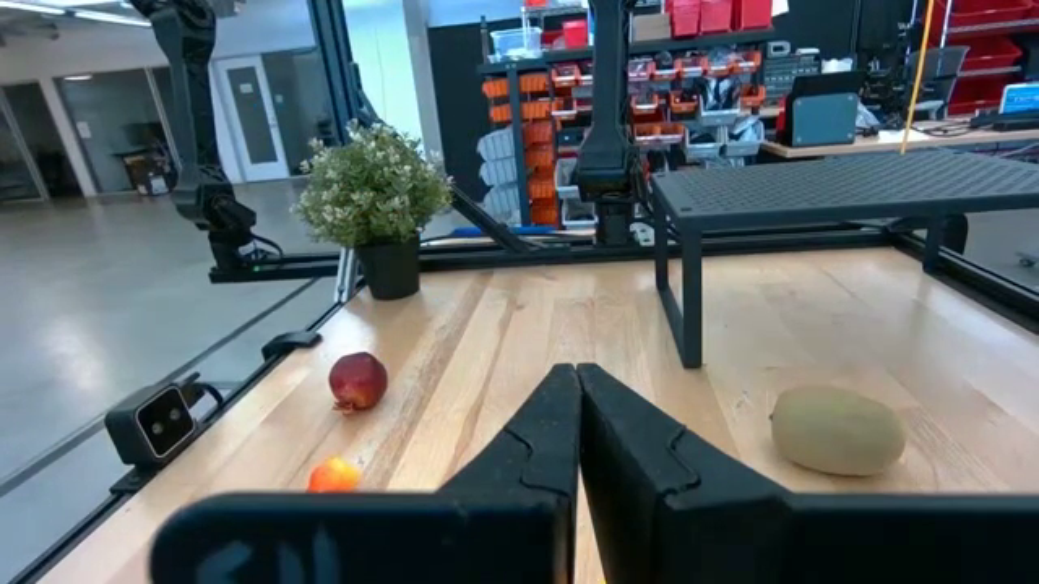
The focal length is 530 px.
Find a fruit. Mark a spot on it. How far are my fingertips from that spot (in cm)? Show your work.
Where the fingertips would meet: at (572, 383), depth ≈ 10.9 cm
Fruit: at (838, 435), depth ≈ 30.8 cm
Ahead = object depth - fingertip depth = 30.8 - 10.9 = 19.9 cm
Right of the fingertips ≈ 17.7 cm
Down from the fingertips ≈ 6.5 cm
Total distance = √(ahead² + right² + down²) = √(19.9² + 17.7² + 6.5²) = 27.4 cm
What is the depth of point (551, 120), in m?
2.635
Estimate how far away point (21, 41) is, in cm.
426.9
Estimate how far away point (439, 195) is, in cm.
65.2
